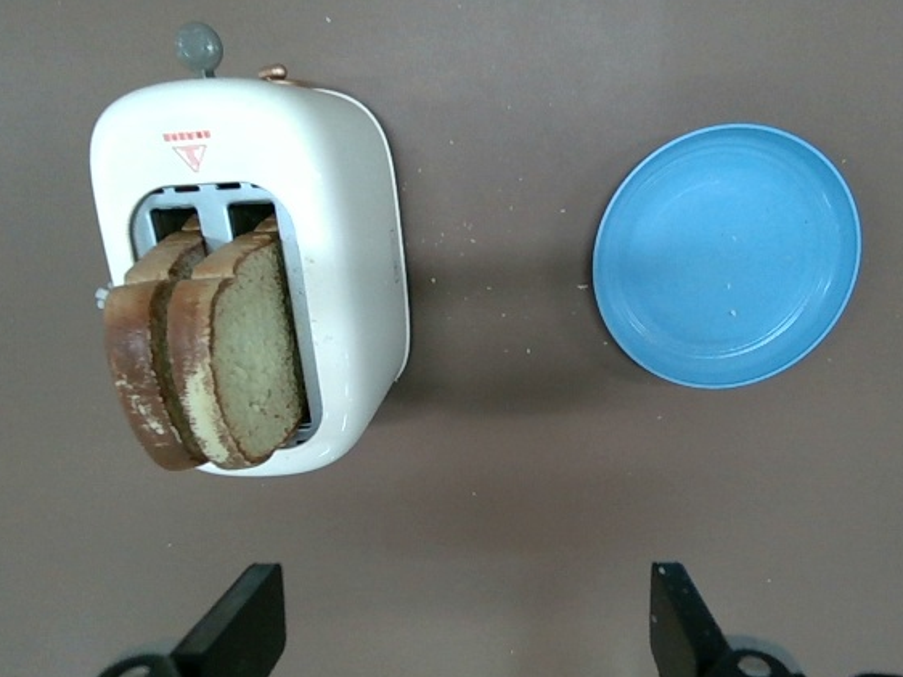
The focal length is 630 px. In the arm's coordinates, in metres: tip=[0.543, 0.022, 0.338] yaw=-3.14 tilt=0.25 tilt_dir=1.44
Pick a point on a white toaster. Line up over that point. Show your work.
White toaster: at (351, 188)
Going straight down, the gripper lands at: (508, 275)
Error right in the picture ≈ -0.082 m
Error up in the picture ≈ 0.080 m
Picture right, in the arm's axes = (cos(yaw), sin(yaw)) = (cos(-3.14), sin(-3.14)) = (-1.000, -0.002)
Picture up, in the arm's axes = (-sin(yaw), cos(yaw)) = (0.002, -1.000)
Move = error right × picture right + error up × picture up = -0.082 × (-1.000, -0.002) + 0.080 × (0.002, -1.000) = (0.082, -0.080) m
Target = tip + move = (0.543, 0.022) + (0.082, -0.080) = (0.625, -0.058) m
Distance to move = √(0.082² + (-0.080)²) = 0.115 m
Lined up before the move (within 0.02 m)? 0.115 ≥ 0.02, so no
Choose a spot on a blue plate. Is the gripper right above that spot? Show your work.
Blue plate: at (728, 254)
Going straight down, the gripper lands at: (508, 275)
Error right in the picture ≈ 0.170 m
Error up in the picture ≈ 0.014 m
Picture right, in the arm's axes = (cos(yaw), sin(yaw)) = (cos(-3.14), sin(-3.14)) = (-1.000, -0.002)
Picture up, in the arm's axes = (-sin(yaw), cos(yaw)) = (0.002, -1.000)
Move = error right × picture right + error up × picture up = 0.170 × (-1.000, -0.002) + 0.014 × (0.002, -1.000) = (-0.170, -0.014) m
Target = tip + move = (0.543, 0.022) + (-0.170, -0.014) = (0.373, 0.008) m
Distance to move = √((-0.170)² + (-0.014)²) = 0.171 m
Lined up (within 0.02 m)? 0.171 ≥ 0.02, so no
